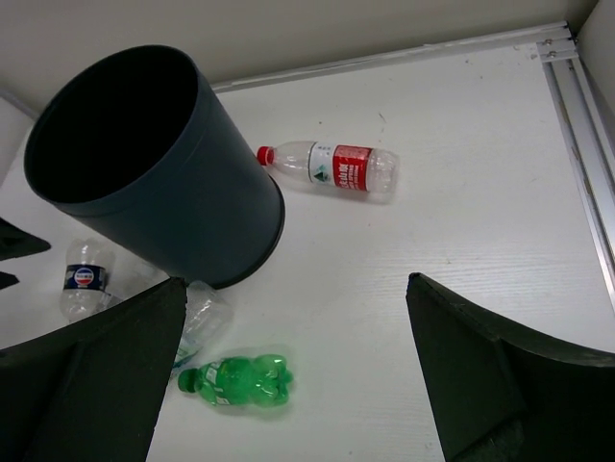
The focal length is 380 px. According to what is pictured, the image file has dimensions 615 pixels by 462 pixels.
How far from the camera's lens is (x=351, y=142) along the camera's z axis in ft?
2.077

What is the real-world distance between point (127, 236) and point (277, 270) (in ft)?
0.722

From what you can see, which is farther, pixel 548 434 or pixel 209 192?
pixel 209 192

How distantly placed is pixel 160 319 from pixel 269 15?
2.292 ft

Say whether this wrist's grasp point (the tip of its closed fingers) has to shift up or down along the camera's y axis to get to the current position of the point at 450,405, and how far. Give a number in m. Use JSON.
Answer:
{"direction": "down", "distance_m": 0.028}

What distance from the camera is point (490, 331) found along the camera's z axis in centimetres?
8.7

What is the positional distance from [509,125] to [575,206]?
0.511ft

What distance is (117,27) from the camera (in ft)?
2.360

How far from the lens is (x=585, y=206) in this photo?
1.634ft

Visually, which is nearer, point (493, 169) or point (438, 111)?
point (493, 169)

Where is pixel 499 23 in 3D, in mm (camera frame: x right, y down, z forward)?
(336, -371, 664)

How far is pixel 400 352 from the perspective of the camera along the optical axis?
1.570ft

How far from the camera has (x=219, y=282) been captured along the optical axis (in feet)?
1.865

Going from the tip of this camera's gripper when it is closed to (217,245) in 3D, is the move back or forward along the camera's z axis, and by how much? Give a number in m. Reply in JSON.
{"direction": "forward", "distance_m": 0.341}

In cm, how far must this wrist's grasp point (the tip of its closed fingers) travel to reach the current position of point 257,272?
43.6

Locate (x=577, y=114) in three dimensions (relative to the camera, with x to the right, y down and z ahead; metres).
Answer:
(0.401, -0.179, 0.563)

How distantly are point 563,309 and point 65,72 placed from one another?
1.025 m

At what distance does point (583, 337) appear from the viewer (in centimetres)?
43.7

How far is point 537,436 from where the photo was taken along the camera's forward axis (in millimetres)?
67

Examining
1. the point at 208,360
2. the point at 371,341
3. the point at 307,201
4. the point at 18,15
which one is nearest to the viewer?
the point at 371,341

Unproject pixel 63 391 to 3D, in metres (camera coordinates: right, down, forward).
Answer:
(-0.049, 0.031, 0.075)

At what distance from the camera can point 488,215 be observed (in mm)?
524

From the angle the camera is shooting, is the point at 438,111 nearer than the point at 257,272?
No

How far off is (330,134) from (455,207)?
244mm

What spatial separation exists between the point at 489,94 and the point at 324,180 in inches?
12.01

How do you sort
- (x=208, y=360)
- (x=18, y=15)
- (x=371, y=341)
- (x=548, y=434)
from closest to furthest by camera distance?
(x=548, y=434)
(x=371, y=341)
(x=208, y=360)
(x=18, y=15)

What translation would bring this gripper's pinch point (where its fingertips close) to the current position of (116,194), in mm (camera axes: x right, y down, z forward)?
(-176, -56, 206)
